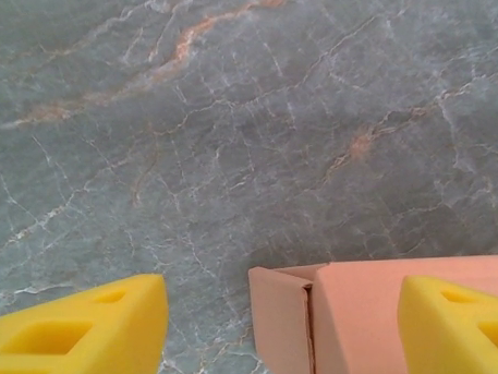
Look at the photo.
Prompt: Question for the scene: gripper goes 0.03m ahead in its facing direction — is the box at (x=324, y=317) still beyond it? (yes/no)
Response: No.

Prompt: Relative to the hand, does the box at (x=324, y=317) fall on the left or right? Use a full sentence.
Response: Relative to the end effector, the box at (x=324, y=317) falls on the right.

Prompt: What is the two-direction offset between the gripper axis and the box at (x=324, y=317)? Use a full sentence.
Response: The in-plane displacement from the gripper axis to the box at (x=324, y=317) amounts to 0.011m right and 0.022m down.

